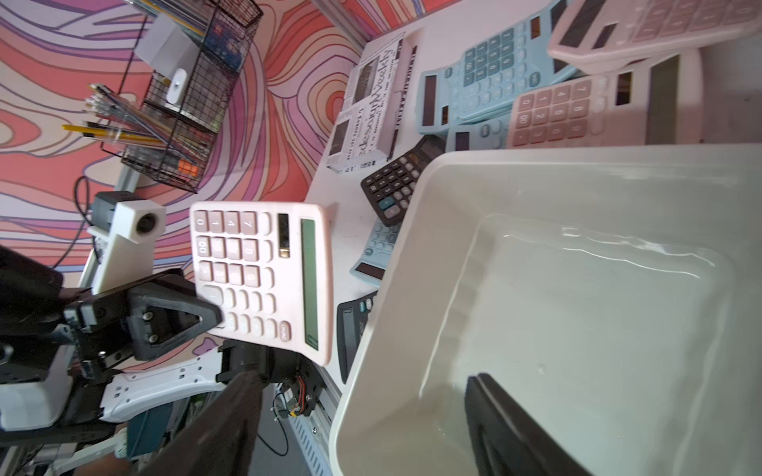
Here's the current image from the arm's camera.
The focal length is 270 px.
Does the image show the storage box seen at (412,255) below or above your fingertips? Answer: above
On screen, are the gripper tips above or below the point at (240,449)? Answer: above
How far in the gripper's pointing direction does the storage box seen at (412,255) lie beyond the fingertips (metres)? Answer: 0.161
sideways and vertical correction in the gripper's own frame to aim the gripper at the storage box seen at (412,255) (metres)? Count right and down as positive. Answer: (0.041, 0.041)
